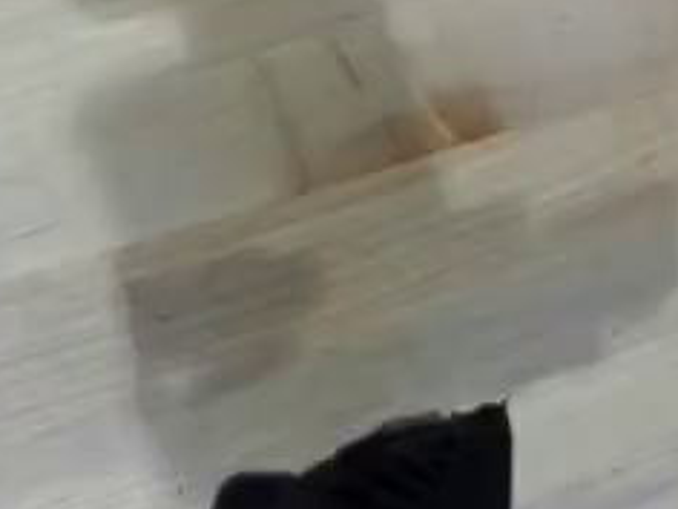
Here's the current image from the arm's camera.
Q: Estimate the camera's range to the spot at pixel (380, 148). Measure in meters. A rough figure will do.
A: 0.36m
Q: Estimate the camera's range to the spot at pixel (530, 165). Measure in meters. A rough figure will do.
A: 0.37m
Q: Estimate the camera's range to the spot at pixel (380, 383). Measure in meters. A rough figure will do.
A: 0.37m
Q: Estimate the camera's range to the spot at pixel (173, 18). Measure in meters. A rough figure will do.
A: 0.34m
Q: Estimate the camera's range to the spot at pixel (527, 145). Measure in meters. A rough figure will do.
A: 0.36m
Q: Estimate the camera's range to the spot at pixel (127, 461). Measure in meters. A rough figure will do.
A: 0.36m
